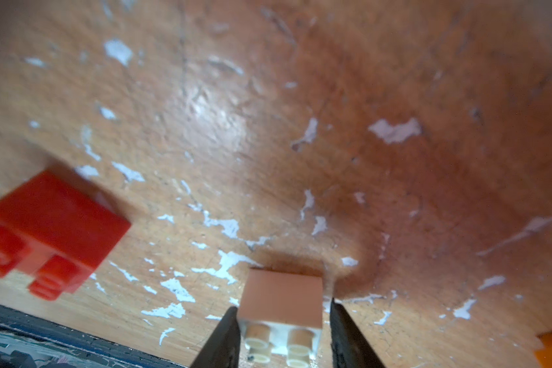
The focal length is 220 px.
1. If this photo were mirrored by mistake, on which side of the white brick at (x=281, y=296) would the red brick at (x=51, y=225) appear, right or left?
right
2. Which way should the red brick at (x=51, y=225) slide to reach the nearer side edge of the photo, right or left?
left
